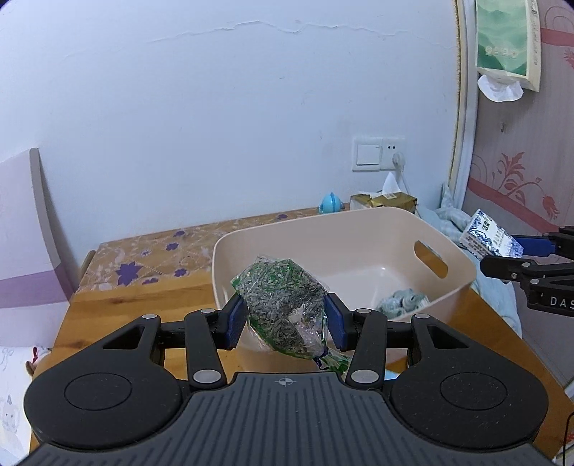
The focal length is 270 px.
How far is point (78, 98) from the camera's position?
39.9 cm

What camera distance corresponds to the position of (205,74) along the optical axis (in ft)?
1.547

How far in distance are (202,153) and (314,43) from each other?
0.361 metres

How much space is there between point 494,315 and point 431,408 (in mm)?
436

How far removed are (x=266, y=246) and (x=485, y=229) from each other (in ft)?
0.923

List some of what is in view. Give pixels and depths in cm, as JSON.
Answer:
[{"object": "beige bin", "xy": [359, 229], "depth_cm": 41.3}, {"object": "wooden table", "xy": [144, 298], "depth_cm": 41.0}]

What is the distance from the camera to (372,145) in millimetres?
650

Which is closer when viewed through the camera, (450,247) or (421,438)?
(421,438)

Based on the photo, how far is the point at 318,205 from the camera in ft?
2.285

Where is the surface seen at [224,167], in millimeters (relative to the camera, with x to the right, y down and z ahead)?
(-139, -153, 586)

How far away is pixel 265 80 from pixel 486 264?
1.757ft

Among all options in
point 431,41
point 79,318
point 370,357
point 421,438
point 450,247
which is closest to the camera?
point 421,438

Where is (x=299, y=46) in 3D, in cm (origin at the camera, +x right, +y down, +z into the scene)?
(3.0, -41.9, 48.6)

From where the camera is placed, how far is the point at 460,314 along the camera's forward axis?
0.345m

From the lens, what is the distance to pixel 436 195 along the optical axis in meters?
0.797

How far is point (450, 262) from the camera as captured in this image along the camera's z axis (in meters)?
0.312

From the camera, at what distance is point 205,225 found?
0.629 m

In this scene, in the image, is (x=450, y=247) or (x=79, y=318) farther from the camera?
(x=79, y=318)
